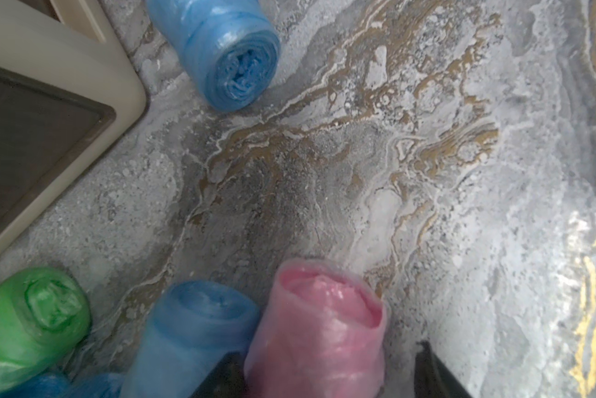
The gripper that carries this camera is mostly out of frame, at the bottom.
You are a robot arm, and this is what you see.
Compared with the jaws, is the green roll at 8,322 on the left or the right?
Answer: Left
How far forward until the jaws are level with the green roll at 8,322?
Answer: 26 mm
